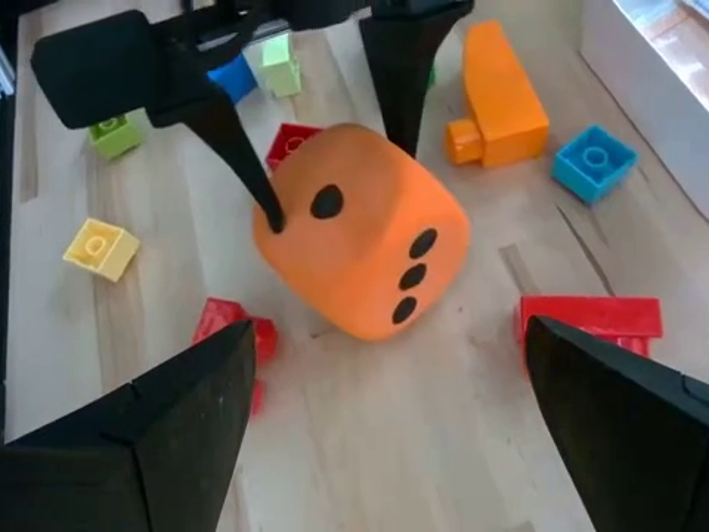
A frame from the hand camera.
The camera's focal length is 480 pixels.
Name the wider object in real life: the small blue block at pixel 597,160 or the orange die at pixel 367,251.
=> orange die
What horizontal direction, left or right, takes the small blue block at pixel 597,160 to the green block at pixel 114,133 in this picture?
=> left
To get the orange die onto the green block at pixel 114,133, is the required image direction down or up?
=> up
Down or up: in the picture, where is the orange block at pixel 498,138 compared with the orange die?
=> up
If we moved the yellow block at pixel 101,251 instead of the camera, which way sideways would it need to go to be horizontally centred in the photo?
=> right
To reach the green block at pixel 114,133 in this image, which way should the yellow block at pixel 101,251 go vertically?
=> up
Compared with the orange die, is the green block at pixel 114,133 farther from the camera or closer to it?
=> farther
To bring the orange block at pixel 498,138 to the green block at pixel 114,133, is the motion to the right or to the left in the image?
=> left
